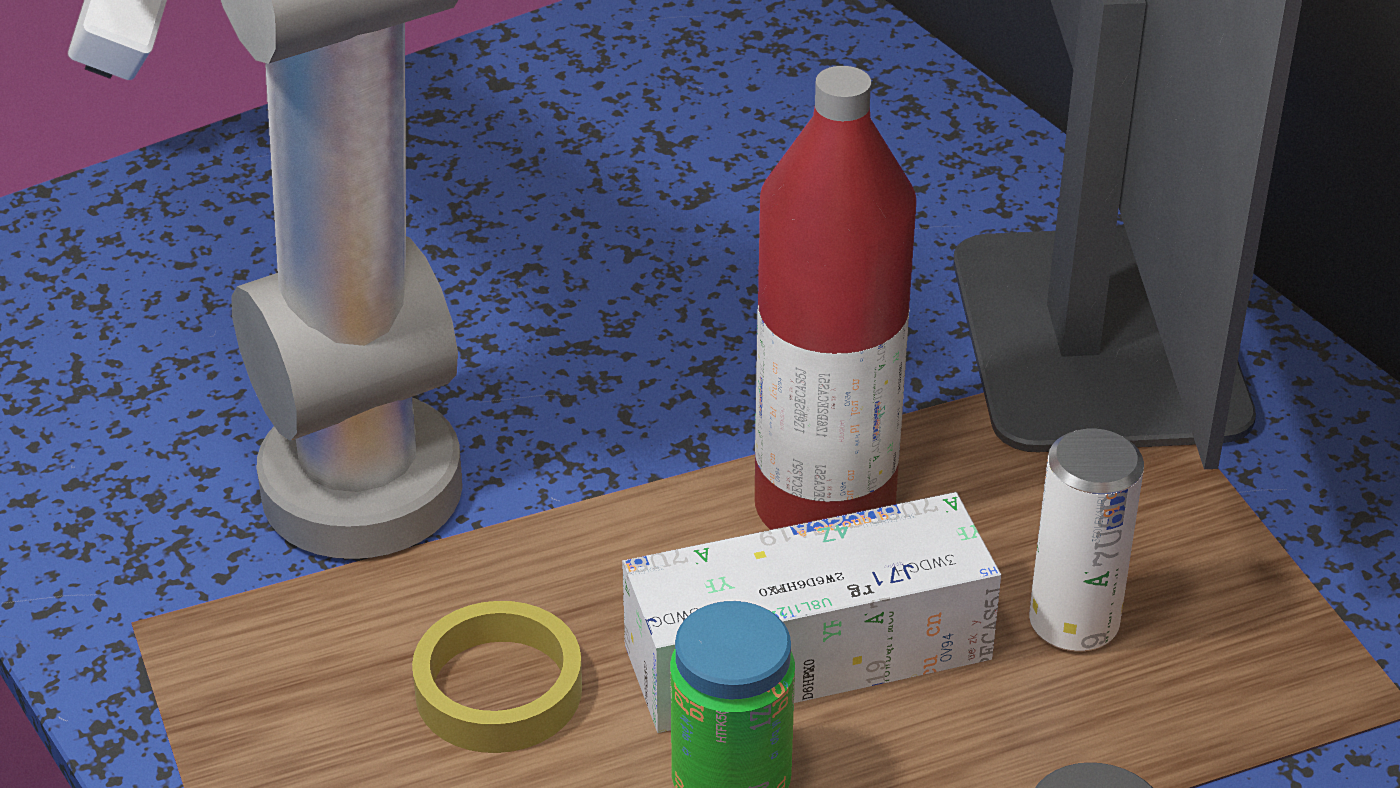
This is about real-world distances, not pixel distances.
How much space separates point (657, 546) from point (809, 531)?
0.13 m

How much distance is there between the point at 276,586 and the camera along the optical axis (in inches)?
60.64

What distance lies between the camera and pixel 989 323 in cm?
171.3

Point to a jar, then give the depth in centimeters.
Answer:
(732, 699), 134.2 centimeters

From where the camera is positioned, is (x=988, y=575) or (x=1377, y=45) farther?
(x=1377, y=45)

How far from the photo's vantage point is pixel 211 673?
1.49 m

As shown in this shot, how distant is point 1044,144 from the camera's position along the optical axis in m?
1.89

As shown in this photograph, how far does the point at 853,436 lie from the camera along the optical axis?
59.31 inches

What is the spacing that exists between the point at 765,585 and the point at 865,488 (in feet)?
0.41

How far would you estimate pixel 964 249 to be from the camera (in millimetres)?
1774

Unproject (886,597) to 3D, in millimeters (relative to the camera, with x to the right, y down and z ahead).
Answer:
(104, 114, 1434)

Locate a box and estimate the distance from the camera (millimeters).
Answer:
(829, 597), 1434 millimeters

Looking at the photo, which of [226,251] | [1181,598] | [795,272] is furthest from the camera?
[226,251]

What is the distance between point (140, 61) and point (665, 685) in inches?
23.34

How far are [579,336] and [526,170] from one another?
0.19 metres

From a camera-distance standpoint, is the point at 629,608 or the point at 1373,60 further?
the point at 1373,60

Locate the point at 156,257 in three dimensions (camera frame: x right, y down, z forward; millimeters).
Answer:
(-378, -95, 1786)

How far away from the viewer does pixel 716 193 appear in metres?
1.84

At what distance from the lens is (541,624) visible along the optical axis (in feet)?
4.87
